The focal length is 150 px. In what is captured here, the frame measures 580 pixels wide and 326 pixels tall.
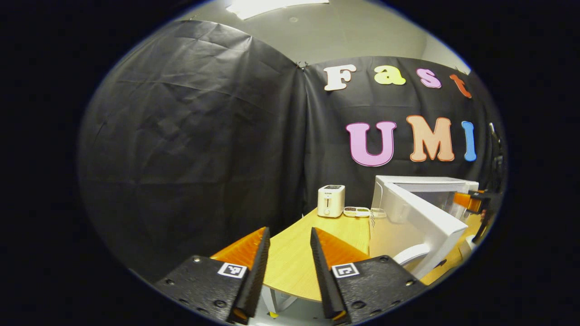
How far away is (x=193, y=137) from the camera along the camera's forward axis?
39.2cm

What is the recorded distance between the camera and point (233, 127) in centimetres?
52.5

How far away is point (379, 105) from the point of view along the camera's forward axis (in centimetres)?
71.0

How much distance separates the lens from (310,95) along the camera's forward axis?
1028 millimetres

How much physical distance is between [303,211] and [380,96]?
1.042 meters

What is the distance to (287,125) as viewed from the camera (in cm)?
85.3

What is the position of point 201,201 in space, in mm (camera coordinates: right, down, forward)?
(-292, 134, 410)

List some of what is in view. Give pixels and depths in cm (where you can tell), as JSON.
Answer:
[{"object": "worktop", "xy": [294, 253], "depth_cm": 33.9}, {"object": "small divided tray", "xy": [356, 211], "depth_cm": 69.9}, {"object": "white toaster", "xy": [331, 200], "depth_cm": 67.6}, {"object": "door", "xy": [421, 222]}]

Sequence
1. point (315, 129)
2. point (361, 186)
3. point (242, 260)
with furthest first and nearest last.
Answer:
point (315, 129) → point (361, 186) → point (242, 260)

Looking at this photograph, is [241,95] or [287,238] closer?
[287,238]

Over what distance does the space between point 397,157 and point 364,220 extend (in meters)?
0.438

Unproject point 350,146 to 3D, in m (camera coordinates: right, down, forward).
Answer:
(0.386, -0.137, 0.851)

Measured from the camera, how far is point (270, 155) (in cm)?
70.1

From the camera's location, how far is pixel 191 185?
15.22 inches

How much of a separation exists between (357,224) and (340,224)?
7.9cm

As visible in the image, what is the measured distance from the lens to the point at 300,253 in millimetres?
338

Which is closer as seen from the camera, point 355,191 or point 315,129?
point 355,191

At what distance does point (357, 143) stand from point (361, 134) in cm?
6.9
